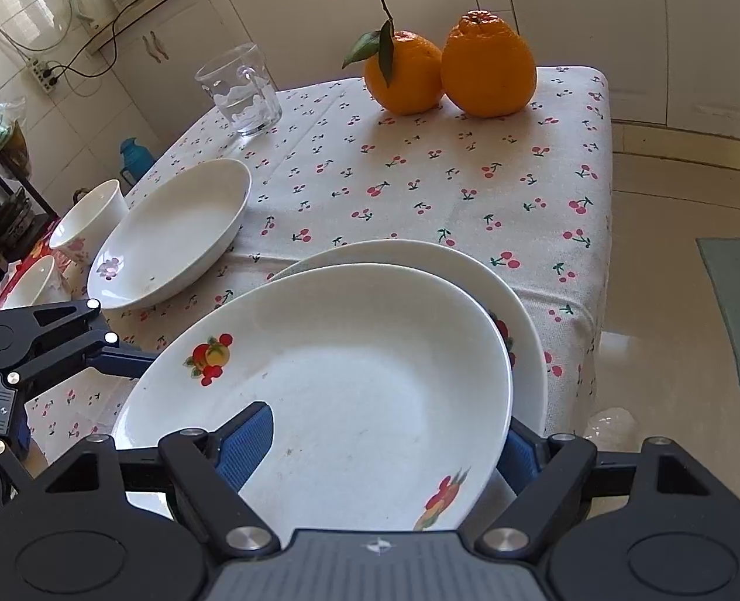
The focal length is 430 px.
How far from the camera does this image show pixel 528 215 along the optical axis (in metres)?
0.257

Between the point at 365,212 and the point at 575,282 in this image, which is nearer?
the point at 575,282

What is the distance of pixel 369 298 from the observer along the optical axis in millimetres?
175

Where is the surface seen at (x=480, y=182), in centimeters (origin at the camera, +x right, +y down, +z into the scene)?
(7.7, -8.3, 29.2)

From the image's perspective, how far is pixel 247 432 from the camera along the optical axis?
111mm

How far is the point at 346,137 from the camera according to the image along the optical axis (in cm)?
39.5

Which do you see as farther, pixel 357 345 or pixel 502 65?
pixel 502 65

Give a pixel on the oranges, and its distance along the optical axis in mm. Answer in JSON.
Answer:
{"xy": [446, 66], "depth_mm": 317}

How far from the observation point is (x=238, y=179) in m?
0.362

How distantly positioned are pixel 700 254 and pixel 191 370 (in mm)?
1000

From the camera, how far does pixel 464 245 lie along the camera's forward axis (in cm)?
26.0

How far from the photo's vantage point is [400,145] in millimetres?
355

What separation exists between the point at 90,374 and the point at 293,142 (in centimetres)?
29.5

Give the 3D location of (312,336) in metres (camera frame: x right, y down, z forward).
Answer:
(-0.025, 0.016, 0.189)

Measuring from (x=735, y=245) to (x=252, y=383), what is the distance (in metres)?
1.047

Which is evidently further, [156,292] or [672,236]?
[672,236]

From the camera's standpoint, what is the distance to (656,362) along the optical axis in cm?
67.8

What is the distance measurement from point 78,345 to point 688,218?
112.2 centimetres
